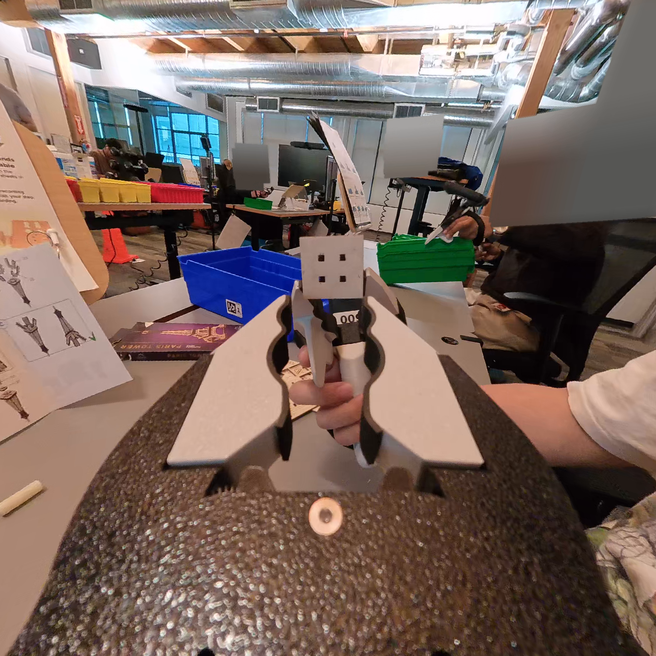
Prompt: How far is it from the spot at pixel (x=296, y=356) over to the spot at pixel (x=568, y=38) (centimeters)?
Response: 428.6 cm

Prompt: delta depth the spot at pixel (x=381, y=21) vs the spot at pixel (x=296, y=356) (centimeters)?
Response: 236.2 cm

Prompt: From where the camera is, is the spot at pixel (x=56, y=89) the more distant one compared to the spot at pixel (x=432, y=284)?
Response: yes

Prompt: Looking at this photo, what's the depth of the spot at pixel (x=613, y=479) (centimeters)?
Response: 35.7 cm

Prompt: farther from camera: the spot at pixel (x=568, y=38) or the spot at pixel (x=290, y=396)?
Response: the spot at pixel (x=568, y=38)

